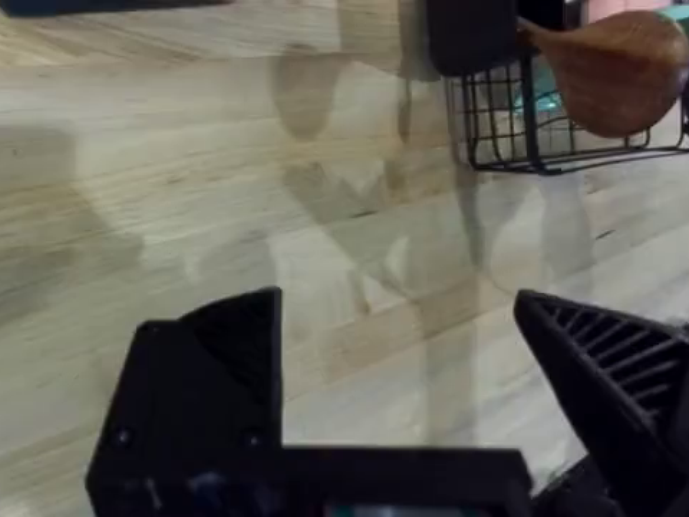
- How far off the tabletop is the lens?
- 14 inches.
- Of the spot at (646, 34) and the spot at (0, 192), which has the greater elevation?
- The spot at (646, 34).
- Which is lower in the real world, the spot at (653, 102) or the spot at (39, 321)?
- The spot at (39, 321).
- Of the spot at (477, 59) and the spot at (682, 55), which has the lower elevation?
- The spot at (477, 59).
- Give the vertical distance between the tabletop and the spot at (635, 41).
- 9 inches.
